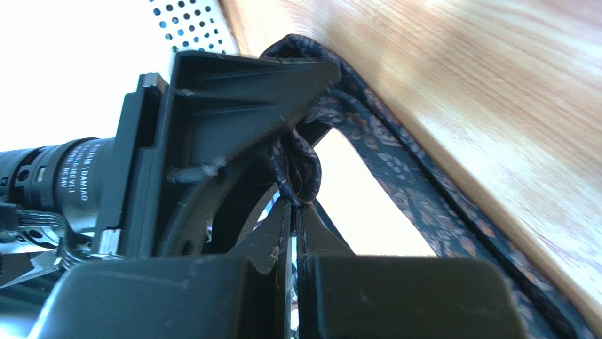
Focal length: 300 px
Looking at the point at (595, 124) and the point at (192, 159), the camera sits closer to the point at (595, 124).
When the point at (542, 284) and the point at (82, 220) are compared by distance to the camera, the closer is the point at (542, 284).
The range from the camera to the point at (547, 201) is 9 cm.
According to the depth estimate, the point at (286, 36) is 20 cm from the camera.
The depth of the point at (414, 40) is 11 cm.
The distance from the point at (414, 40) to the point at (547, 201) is 7 cm.
